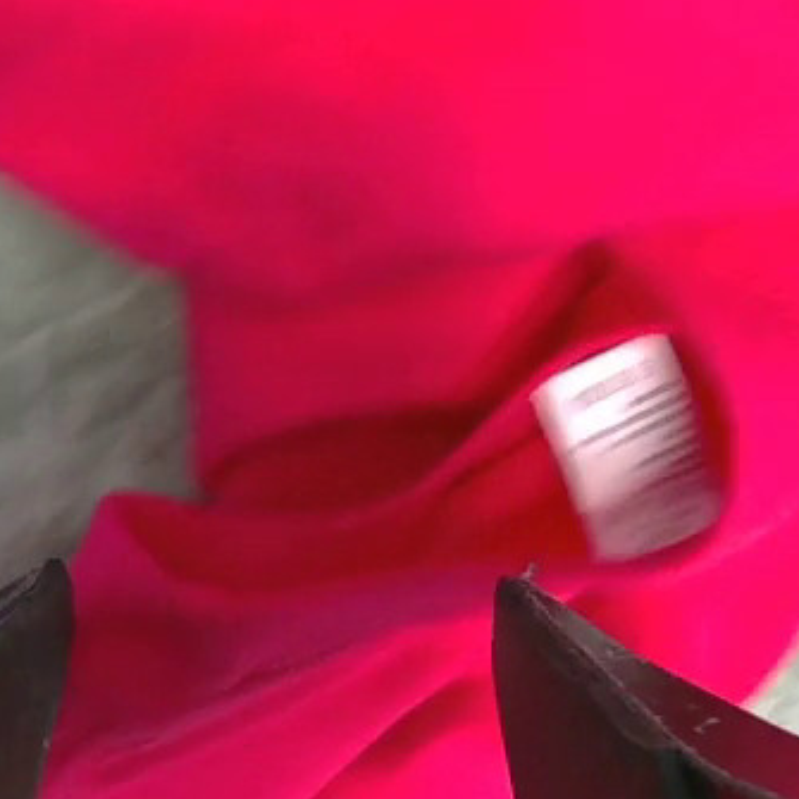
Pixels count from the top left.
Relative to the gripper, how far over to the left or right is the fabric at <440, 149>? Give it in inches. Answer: right: 1.0 inches
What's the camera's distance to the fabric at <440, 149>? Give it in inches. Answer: 6.0 inches
